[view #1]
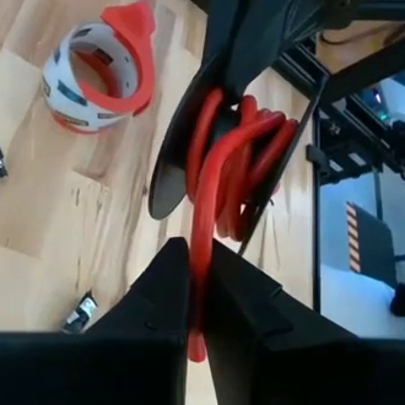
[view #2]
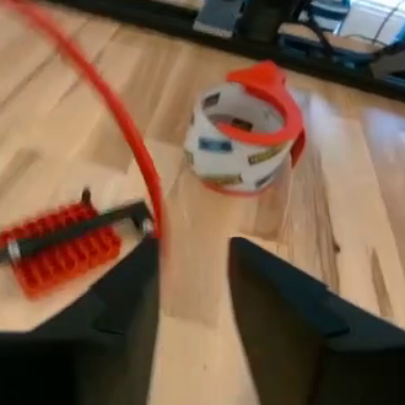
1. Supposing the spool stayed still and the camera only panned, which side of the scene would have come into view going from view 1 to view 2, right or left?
left
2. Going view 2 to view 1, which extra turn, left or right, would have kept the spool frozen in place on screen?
left
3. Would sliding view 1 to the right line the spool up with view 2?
yes
